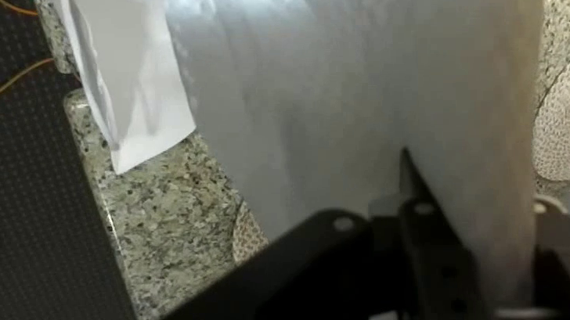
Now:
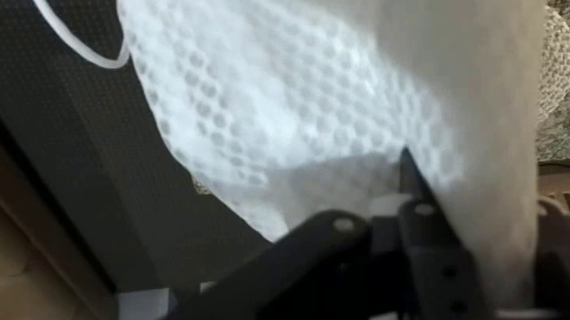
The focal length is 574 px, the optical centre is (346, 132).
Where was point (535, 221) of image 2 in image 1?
on the gripper
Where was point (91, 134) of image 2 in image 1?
out of view
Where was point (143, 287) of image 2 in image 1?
out of view
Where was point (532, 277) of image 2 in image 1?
on the gripper
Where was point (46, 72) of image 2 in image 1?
out of view
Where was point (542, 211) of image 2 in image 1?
on the gripper
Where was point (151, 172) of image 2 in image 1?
out of view
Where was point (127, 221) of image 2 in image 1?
out of view
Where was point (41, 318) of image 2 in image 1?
out of view
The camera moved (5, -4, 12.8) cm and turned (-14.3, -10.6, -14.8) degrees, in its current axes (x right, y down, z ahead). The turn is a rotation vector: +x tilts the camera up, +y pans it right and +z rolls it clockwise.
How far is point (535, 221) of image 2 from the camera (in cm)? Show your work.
In image 1: it moves with the camera, so can't triangulate
Estimated depth: about 12.2 cm
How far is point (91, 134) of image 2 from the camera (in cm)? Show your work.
In image 1: out of view, so can't triangulate
Estimated depth: about 214.7 cm
